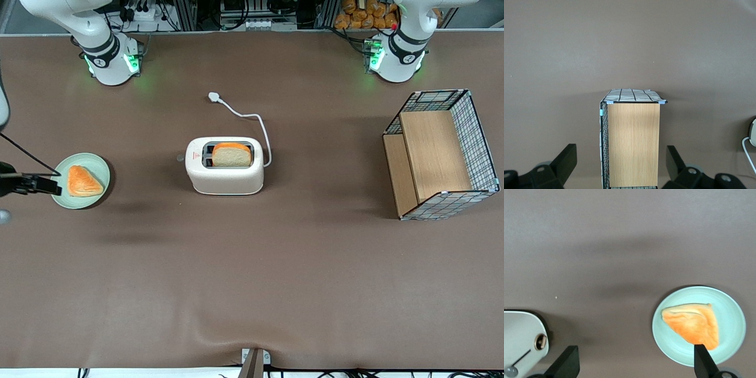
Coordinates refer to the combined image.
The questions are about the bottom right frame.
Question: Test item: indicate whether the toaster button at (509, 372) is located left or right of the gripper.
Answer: left

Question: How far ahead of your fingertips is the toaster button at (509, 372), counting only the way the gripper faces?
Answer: 19.2 centimetres

